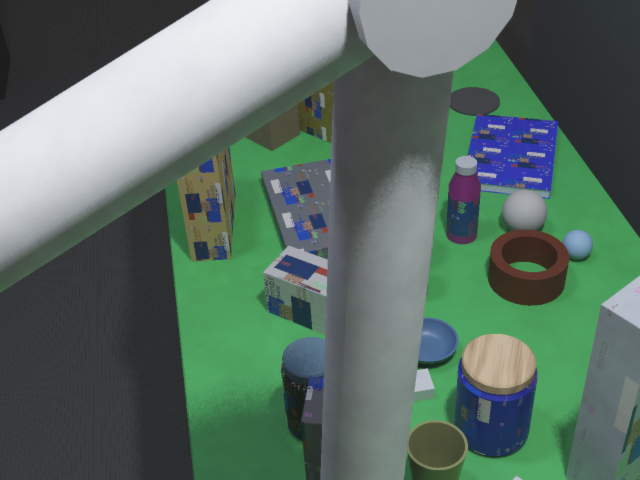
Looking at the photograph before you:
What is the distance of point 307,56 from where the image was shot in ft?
1.577

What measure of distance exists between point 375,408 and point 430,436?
35.4 cm

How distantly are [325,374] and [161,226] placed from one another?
199.1 cm

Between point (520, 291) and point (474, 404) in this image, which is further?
point (520, 291)

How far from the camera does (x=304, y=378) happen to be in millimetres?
1024

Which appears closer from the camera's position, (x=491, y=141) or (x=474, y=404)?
(x=474, y=404)

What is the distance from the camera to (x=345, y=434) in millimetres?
718

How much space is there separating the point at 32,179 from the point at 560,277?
914mm

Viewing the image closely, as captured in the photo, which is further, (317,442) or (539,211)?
(539,211)

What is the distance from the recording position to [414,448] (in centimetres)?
101.8

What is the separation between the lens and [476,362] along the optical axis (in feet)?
3.347

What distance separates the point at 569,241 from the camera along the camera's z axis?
4.282 ft

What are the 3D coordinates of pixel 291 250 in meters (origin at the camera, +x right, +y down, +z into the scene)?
(-0.039, 0.014, 1.256)

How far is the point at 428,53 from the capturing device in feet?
1.622

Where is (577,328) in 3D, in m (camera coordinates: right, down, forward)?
(0.342, 0.118, 1.222)

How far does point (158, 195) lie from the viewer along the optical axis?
2.761 meters

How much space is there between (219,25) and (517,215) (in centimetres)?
92.8
